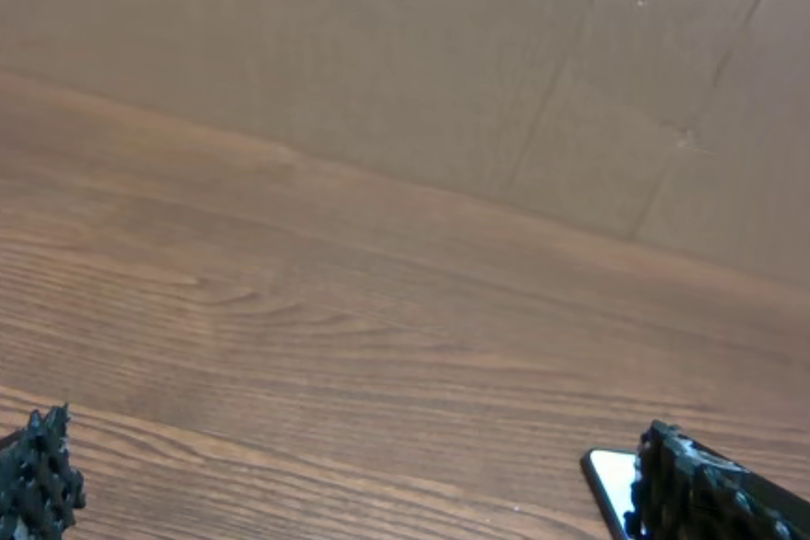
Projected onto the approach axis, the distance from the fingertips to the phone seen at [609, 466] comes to 17.8 cm.
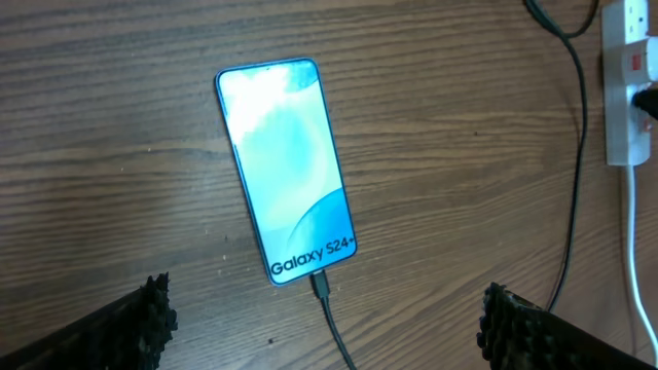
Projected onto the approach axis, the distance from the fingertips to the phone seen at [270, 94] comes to 17.1 cm.
